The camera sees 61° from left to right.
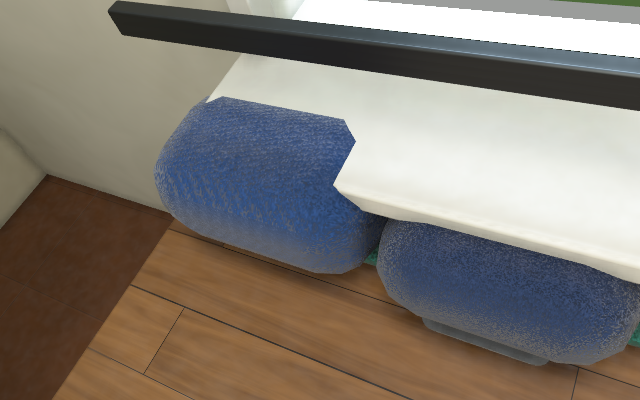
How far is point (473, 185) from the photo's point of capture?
0.74 meters

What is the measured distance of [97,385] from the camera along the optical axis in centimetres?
92.7

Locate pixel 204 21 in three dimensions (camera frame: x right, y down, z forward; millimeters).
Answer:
(-163, -251, 770)

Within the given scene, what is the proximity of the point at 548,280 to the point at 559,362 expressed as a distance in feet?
0.46

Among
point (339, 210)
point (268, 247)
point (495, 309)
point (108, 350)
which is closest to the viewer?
point (495, 309)

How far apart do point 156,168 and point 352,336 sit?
0.43 meters

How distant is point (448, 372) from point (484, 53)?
1.521 feet

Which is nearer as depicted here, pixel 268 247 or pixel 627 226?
pixel 627 226

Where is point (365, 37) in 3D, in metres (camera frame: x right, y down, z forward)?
(0.056, -0.199, 0.668)

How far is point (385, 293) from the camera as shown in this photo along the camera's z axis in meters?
0.90

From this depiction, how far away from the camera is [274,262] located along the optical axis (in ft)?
3.25

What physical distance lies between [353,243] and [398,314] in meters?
0.15

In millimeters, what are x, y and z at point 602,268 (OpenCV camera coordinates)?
(341, 83, 659)

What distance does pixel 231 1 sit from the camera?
925 millimetres

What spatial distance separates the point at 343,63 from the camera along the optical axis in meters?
0.71

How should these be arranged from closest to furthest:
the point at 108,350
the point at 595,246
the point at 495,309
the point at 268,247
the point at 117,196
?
1. the point at 595,246
2. the point at 495,309
3. the point at 268,247
4. the point at 108,350
5. the point at 117,196

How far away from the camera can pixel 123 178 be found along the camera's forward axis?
197.7 centimetres

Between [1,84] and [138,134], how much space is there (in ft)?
1.79

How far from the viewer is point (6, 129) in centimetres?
210.9

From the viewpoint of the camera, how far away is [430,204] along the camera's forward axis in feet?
2.41

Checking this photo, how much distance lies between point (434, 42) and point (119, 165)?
1.50m

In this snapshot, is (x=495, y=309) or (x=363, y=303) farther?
(x=363, y=303)
